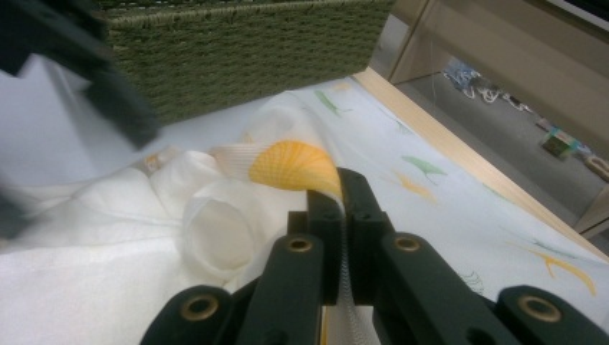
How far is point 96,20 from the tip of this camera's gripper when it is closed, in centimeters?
16.1

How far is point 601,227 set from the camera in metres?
1.320

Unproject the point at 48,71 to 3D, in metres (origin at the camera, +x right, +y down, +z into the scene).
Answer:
(-0.288, -0.114, 0.349)

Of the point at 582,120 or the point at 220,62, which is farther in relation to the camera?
the point at 582,120

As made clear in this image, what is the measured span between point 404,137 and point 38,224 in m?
0.396

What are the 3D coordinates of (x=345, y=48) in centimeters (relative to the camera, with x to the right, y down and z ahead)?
(5.9, -17.6, 44.1)

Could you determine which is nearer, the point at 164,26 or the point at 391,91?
the point at 164,26

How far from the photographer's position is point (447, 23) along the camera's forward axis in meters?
1.500

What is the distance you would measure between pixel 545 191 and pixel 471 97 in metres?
0.778

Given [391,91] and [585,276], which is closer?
[585,276]

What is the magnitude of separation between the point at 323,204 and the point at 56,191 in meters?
0.263

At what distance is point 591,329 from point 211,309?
0.063 meters

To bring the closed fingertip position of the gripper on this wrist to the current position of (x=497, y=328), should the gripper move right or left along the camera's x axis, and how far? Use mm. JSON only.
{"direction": "right", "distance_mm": 21}

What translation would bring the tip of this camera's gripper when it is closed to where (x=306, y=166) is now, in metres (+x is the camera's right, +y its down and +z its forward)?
(-0.008, -0.009, 0.005)

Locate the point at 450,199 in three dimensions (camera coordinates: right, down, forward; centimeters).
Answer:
(17.3, 3.2, 36.8)

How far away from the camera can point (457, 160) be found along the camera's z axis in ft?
1.402

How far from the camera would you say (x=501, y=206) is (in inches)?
15.04

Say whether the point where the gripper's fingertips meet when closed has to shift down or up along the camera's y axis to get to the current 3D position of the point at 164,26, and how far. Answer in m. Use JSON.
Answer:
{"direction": "up", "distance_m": 0.131}

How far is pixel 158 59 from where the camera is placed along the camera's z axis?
0.923ft

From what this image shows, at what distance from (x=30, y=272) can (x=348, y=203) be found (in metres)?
0.240

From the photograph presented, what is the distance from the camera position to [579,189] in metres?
1.691

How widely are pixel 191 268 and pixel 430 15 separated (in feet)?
5.647

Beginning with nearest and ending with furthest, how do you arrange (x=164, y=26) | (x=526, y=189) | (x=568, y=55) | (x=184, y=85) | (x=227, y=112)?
(x=164, y=26) < (x=184, y=85) < (x=227, y=112) < (x=568, y=55) < (x=526, y=189)

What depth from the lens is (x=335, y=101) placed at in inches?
17.27

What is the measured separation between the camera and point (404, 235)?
0.237 feet

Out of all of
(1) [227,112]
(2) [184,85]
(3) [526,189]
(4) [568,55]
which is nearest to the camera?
(2) [184,85]

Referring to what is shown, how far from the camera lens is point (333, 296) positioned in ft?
0.265
